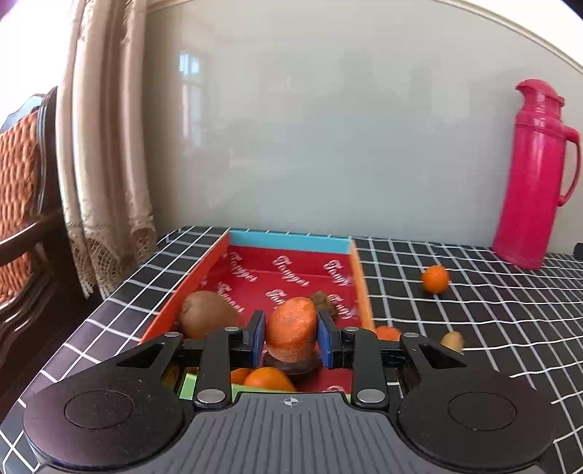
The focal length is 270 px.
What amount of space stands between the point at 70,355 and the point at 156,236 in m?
0.444

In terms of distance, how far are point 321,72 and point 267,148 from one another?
18.2cm

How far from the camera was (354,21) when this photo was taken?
367mm

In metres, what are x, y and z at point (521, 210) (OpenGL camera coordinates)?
(0.443, 0.081, -0.382)

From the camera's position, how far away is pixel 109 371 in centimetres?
6.1

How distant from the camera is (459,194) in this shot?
476 mm

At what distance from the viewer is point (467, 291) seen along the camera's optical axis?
338 millimetres

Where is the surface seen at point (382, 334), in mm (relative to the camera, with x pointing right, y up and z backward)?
(84, -76, -236)

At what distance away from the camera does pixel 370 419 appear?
2.05 inches

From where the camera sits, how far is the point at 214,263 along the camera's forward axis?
0.311 metres

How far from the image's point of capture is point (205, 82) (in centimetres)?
45.3

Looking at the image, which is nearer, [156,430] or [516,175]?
[156,430]

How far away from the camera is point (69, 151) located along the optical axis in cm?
36.9

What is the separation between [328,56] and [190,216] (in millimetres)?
442

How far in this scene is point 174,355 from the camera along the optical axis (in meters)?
0.081

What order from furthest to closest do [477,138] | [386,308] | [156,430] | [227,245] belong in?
1. [477,138]
2. [227,245]
3. [386,308]
4. [156,430]

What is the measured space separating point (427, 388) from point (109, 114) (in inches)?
24.05

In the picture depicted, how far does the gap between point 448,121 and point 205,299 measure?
0.520 m

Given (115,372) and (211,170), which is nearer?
(115,372)

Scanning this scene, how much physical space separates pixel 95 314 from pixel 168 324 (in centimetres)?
14.9

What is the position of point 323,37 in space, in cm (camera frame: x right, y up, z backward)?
(6.0, 40.4, -39.1)

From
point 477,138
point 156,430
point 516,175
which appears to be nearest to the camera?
point 156,430
